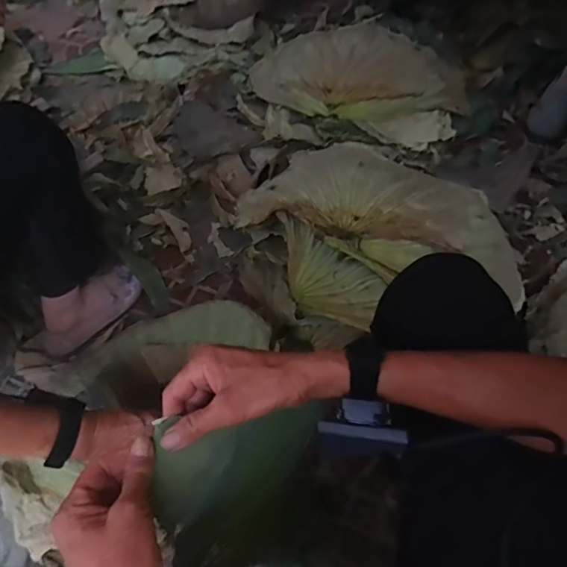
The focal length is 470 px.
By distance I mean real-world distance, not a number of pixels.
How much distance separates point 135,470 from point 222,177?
2.995ft

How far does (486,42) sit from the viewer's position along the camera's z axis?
150.3 centimetres

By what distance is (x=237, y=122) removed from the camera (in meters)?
1.27

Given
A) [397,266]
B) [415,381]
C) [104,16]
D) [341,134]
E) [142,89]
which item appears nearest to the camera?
[415,381]

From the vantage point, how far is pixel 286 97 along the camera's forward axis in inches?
51.00

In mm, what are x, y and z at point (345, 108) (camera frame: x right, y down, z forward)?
(158, -444, 1200)

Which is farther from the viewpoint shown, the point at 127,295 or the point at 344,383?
the point at 127,295

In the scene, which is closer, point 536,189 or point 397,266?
point 397,266

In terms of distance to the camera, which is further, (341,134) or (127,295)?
(341,134)

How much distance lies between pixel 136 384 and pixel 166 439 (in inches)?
16.43

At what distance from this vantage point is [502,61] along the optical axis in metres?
1.40

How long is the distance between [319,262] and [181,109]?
27.52 inches

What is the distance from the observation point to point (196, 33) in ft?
4.51

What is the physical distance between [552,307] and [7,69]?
1.57 meters

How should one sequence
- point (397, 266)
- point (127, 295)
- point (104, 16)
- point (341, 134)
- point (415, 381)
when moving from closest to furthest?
point (415, 381) < point (397, 266) < point (127, 295) < point (341, 134) < point (104, 16)

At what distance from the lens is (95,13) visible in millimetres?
1668

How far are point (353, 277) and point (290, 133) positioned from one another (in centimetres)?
59.2

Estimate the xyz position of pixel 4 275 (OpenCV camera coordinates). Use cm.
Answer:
(-52.3, -1.5, 88.7)

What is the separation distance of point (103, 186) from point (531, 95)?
45.79 inches

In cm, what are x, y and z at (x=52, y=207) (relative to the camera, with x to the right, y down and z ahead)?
(-33.1, -11.0, 67.9)

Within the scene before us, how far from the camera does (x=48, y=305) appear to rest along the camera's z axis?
0.83 metres

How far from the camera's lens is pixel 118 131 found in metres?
1.21

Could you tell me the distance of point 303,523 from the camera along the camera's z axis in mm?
727
